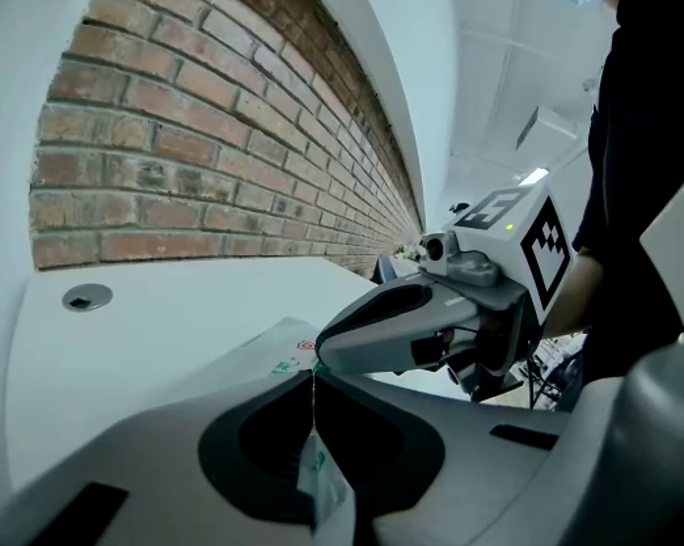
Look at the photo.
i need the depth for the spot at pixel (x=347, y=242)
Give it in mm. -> 1047 mm
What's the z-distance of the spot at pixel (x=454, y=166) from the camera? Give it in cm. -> 364.2 cm
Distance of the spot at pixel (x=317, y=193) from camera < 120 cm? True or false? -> True
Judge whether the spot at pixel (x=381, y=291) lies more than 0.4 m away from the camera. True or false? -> False
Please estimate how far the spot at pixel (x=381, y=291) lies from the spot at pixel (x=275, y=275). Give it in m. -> 0.354 m
